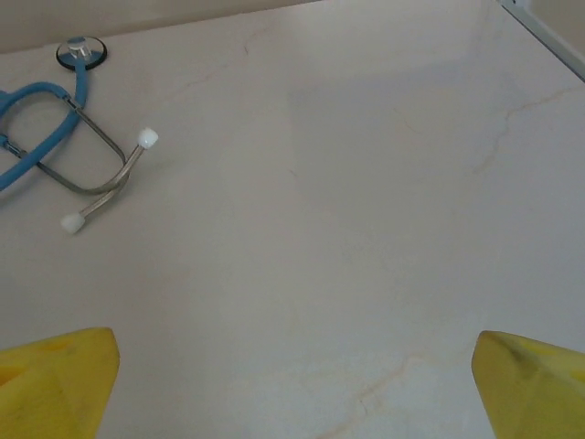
Input: The point at 231,138 closer than the point at 515,155? True or false?
Output: False
Input: Tell me how far into the scene the stethoscope at 64,137 sits, measured from the camera. Answer in metres.
Output: About 0.280 metres
Input: In this picture, how far from the camera is the point at 194,174? Answer in metres.
Output: About 0.241 metres
Input: Tell me the distance from the viewpoint to the point at 505,395. Answer in metres.
Output: About 0.082 metres
Input: What distance is the point at 30,186 from the camera at? Answer in metres.
Output: About 0.251 metres
Input: How much distance separates the camera from the point at 504,425? Answer in metres.
Output: About 0.083 metres
Input: Guess how far the point at 115,163 is from the lens. Answer in metres.
Output: About 0.257 metres
